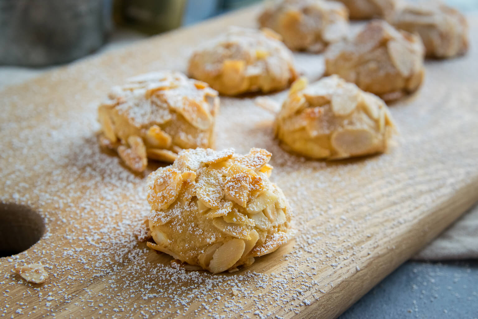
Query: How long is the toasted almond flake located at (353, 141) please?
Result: 0.6in
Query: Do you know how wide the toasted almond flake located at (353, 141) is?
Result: 0.4in
